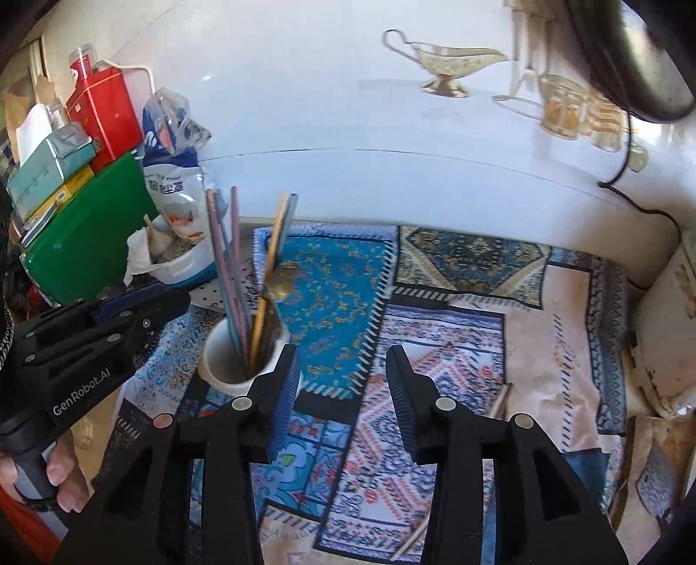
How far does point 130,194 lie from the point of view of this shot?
0.353 m

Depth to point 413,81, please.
0.220 m

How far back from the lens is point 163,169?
0.283 m

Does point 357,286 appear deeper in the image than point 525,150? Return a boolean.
true

